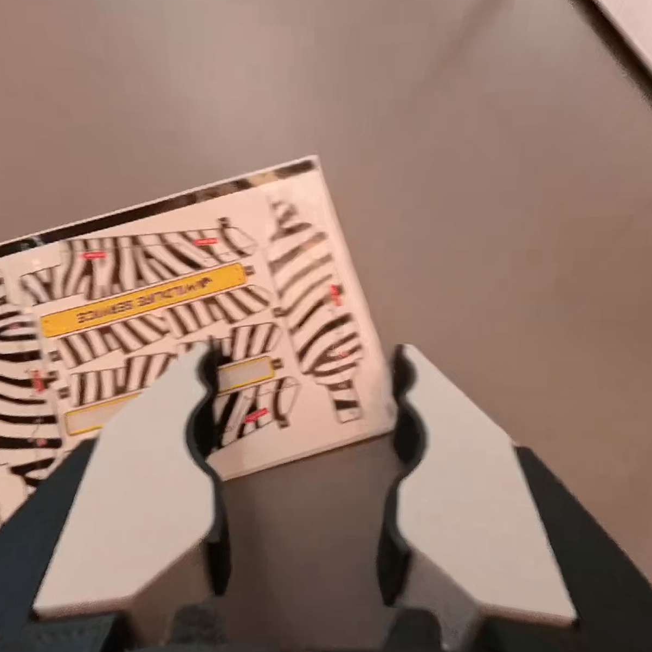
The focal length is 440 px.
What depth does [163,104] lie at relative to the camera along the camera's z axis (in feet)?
0.580

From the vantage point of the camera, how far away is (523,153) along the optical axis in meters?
0.179

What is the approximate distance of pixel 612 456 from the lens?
0.498 ft

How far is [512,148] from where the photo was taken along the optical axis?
0.590 ft

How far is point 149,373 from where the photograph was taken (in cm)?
15.1

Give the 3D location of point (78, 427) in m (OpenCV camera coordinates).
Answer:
(-0.086, 0.036, 0.145)

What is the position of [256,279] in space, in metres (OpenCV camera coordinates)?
(-0.026, -0.016, 0.162)

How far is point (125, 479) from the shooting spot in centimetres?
7.7

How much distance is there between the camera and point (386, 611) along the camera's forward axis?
5.30 inches

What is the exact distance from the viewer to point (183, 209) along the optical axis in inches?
6.57

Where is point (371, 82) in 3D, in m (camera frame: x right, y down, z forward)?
(0.017, -0.092, 0.184)

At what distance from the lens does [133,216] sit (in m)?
0.165

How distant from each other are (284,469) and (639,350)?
0.440ft
